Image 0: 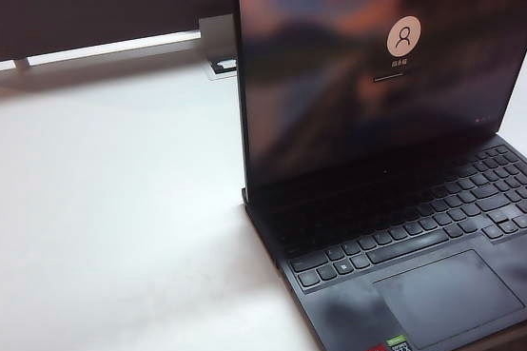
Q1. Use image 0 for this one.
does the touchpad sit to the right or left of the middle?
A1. right

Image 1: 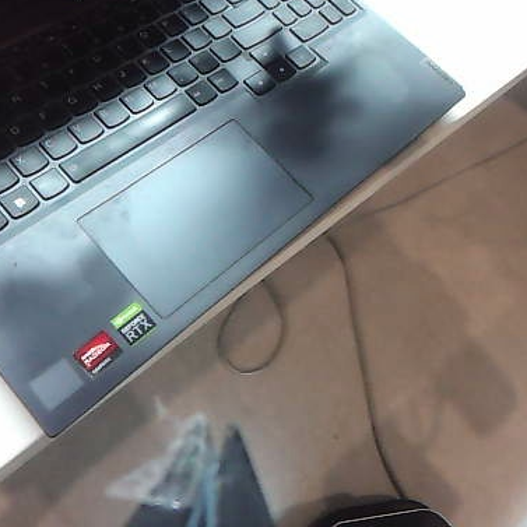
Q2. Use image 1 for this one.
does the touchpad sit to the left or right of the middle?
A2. left

